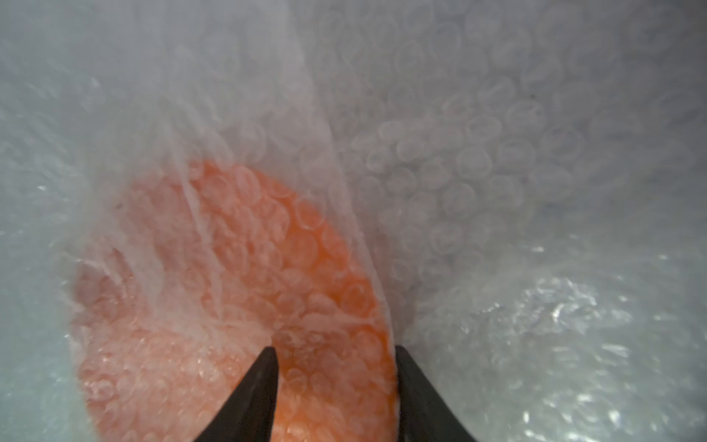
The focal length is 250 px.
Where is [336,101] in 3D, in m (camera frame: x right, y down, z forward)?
(-0.001, -0.042, 0.094)

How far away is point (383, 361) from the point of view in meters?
0.079

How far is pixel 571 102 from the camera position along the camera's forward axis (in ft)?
0.244

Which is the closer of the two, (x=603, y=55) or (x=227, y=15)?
(x=603, y=55)

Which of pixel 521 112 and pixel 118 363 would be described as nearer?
pixel 521 112

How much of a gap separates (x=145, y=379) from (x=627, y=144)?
0.192 metres

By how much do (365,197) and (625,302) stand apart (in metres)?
0.086

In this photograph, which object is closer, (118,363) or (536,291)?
(536,291)

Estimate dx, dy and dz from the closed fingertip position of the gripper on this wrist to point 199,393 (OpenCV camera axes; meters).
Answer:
(-0.056, 0.015, 0.004)

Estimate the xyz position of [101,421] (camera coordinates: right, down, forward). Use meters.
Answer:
(-0.110, 0.089, 0.115)

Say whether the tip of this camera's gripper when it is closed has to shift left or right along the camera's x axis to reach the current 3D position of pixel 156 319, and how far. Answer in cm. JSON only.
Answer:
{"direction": "left", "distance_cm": 7.8}

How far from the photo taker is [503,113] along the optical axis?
0.262ft

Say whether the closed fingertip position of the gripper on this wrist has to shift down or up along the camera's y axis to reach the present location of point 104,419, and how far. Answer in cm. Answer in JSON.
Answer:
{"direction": "down", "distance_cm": 3.7}

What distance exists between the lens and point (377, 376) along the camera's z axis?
3.11 inches

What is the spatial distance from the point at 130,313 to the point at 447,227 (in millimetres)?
137

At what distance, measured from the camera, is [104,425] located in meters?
0.114

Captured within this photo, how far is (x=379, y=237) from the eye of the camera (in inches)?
3.78

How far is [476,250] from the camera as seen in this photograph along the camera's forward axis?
0.283 feet

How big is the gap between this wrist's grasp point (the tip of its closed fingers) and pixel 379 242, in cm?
4.4

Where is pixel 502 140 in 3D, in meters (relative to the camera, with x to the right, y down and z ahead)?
(0.053, -0.024, 0.081)

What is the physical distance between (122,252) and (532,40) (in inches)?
6.69

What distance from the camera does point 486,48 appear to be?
0.080m

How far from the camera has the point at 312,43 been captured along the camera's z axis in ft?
0.311

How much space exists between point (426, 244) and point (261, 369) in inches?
2.61
